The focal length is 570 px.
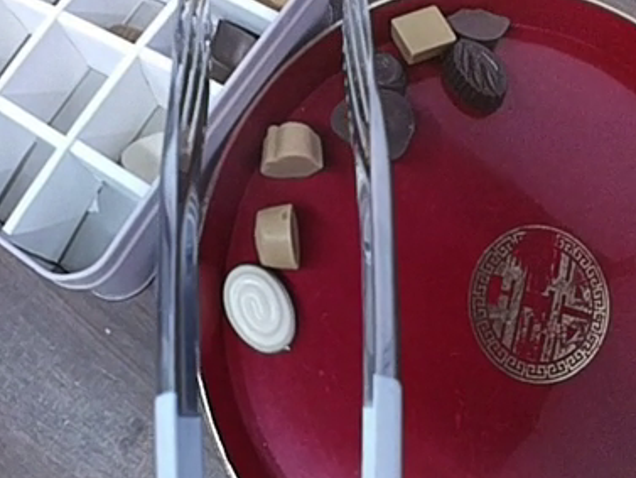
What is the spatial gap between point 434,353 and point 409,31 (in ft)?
0.473

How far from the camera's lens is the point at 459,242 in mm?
248

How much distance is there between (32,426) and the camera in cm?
23.1

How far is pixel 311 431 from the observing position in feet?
0.758

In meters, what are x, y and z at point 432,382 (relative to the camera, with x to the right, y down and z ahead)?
(0.050, 0.060, 0.237)

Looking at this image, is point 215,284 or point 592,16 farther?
point 592,16

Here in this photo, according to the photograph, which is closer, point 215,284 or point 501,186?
point 215,284

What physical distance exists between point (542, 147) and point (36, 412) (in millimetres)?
267

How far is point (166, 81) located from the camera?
226 mm

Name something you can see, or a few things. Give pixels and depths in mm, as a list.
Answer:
- white divided box (103, 267): 195 mm
- red plate (599, 455): 231 mm

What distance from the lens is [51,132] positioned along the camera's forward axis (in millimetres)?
207

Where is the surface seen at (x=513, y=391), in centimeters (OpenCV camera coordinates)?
(8.7, 6.5, 23.6)

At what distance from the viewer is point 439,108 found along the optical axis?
0.853 ft

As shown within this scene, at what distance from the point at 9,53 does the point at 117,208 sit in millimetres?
109

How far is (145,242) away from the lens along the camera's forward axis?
0.215 metres

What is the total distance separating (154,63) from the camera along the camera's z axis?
21.3 centimetres

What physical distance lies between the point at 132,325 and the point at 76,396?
0.138 ft
